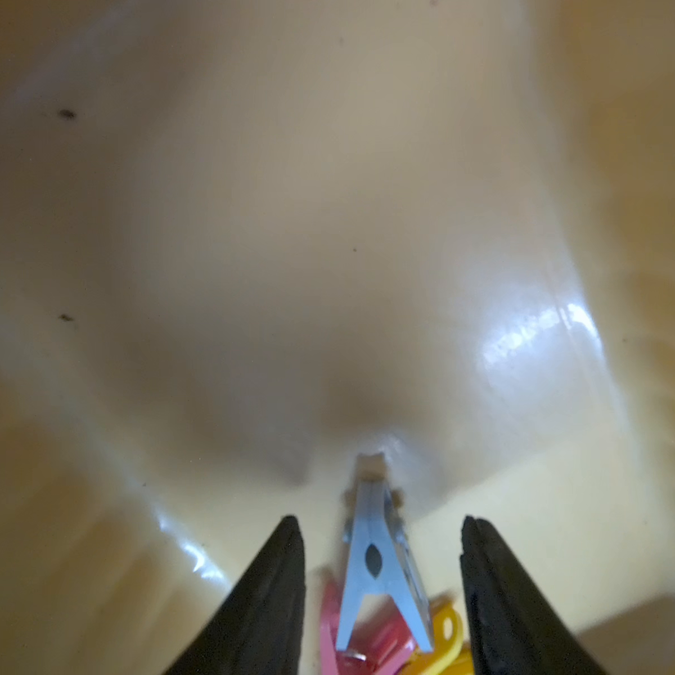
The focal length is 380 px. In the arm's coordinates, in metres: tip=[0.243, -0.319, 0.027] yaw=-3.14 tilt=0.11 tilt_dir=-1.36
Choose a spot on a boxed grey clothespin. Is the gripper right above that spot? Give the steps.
Boxed grey clothespin: pixel (375, 564)
Spot straight below the gripper: (390, 519)
Gap right in the image ≈ -0.004 m
Gap up in the image ≈ -0.013 m
Image right, in the arm's axes = (cos(yaw), sin(yaw)) = (cos(-3.14), sin(-3.14)) = (-1.000, -0.002)
Image up, in the arm's axes = (-sin(yaw), cos(yaw)) = (0.002, -1.000)
Move = gap right * image right + gap up * image up = -0.004 * (-1.000, -0.002) + (-0.013) * (0.002, -1.000) = (0.004, 0.013) m
New position = tip + move = (0.243, -0.319) + (0.004, 0.013) = (0.247, -0.306) m
Length of the move = sqrt(0.004^2 + 0.013^2) = 0.014 m
Lined up (within 0.02 m)? 0.014 < 0.02, so yes
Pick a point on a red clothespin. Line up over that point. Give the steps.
Red clothespin: pixel (367, 646)
Spot straight below the gripper: (390, 519)
Gap right in the image ≈ -0.008 m
Gap up in the image ≈ -0.052 m
Image right, in the arm's axes = (cos(yaw), sin(yaw)) = (cos(-3.14), sin(-3.14)) = (-1.000, -0.002)
Image up, in the arm's axes = (-sin(yaw), cos(yaw)) = (0.002, -1.000)
Move = gap right * image right + gap up * image up = -0.008 * (-1.000, -0.002) + (-0.052) * (0.002, -1.000) = (0.008, 0.052) m
New position = tip + move = (0.243, -0.319) + (0.008, 0.052) = (0.251, -0.267) m
Length of the move = sqrt(0.008^2 + 0.052^2) = 0.053 m
Lined up before the move (within 0.02 m)? 0.053 >= 0.02, so no
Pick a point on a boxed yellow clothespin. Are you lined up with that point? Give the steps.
Boxed yellow clothespin: pixel (444, 634)
Spot straight below the gripper: (390, 519)
Gap right in the image ≈ 0.017 m
Gap up in the image ≈ -0.045 m
Image right, in the arm's axes = (cos(yaw), sin(yaw)) = (cos(-3.14), sin(-3.14)) = (-1.000, -0.002)
Image up, in the arm's axes = (-sin(yaw), cos(yaw)) = (0.002, -1.000)
Move = gap right * image right + gap up * image up = 0.017 * (-1.000, -0.002) + (-0.045) * (0.002, -1.000) = (-0.017, 0.045) m
New position = tip + move = (0.243, -0.319) + (-0.017, 0.045) = (0.226, -0.274) m
Length of the move = sqrt((-0.017)^2 + 0.045^2) = 0.048 m
Lined up (within 0.02 m)? 0.048 >= 0.02, so no
